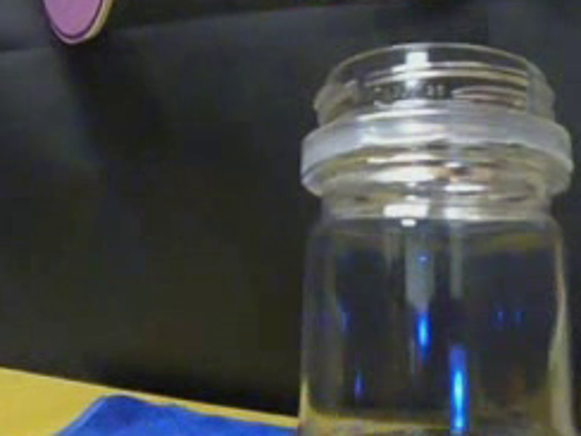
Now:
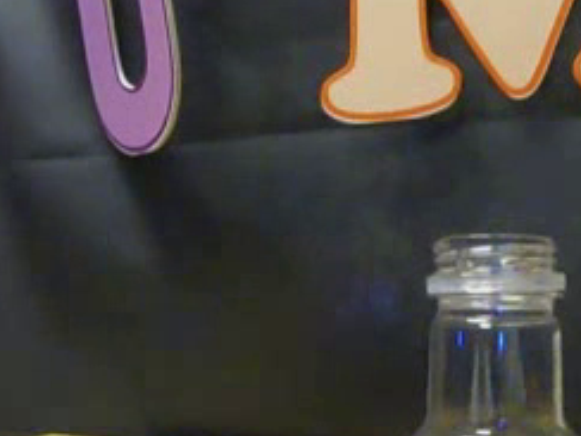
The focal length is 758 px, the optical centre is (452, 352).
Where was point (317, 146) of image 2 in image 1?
[288, 26]
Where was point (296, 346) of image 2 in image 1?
[249, 273]
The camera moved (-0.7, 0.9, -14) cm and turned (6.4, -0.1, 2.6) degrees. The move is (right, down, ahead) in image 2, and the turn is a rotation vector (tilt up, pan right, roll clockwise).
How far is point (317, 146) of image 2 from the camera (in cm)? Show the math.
Same point in image 1: (288, 26)
Lens distortion: too large to triangulate
Depth ≈ 65.0 cm
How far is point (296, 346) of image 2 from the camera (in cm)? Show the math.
Same point in image 1: (249, 273)
Lens distortion: too large to triangulate
Depth ≈ 68.9 cm
